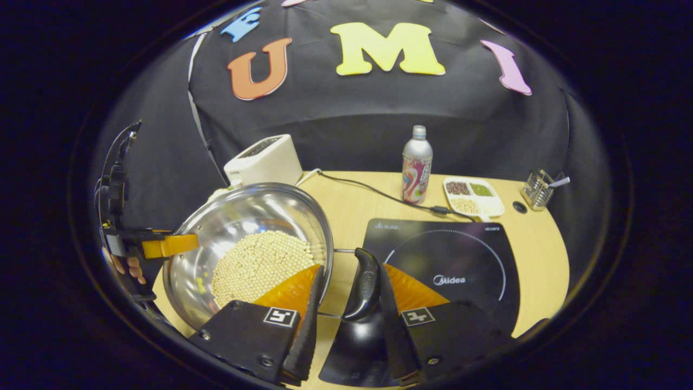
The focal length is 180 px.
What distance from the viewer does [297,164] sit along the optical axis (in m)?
0.553

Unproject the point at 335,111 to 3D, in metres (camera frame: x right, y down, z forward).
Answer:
(-0.040, -0.351, 0.540)

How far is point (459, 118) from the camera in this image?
0.446m

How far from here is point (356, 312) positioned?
0.095m

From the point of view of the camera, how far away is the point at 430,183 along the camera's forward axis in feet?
1.528

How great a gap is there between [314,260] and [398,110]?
560mm

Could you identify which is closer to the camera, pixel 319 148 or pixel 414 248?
pixel 414 248

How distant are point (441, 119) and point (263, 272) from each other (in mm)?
665

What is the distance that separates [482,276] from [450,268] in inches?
2.42

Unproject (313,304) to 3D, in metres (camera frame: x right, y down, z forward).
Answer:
(-0.019, 0.068, 0.081)

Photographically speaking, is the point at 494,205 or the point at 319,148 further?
the point at 319,148

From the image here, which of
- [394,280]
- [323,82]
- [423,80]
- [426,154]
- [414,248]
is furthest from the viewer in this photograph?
[323,82]

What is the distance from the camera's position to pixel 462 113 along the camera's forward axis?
43.0cm

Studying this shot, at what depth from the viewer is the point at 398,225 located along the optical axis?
299 mm

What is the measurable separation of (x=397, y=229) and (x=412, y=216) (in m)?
0.104

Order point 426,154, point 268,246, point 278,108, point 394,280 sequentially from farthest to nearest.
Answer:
point 278,108 → point 426,154 → point 268,246 → point 394,280

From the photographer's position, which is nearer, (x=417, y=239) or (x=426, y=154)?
(x=417, y=239)

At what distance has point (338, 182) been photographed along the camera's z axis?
53.5 cm

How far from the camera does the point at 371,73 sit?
42.4 cm

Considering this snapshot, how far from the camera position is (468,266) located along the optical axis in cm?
20.1

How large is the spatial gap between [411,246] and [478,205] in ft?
0.828

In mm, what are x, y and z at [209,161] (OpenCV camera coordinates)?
(-667, -206, 625)
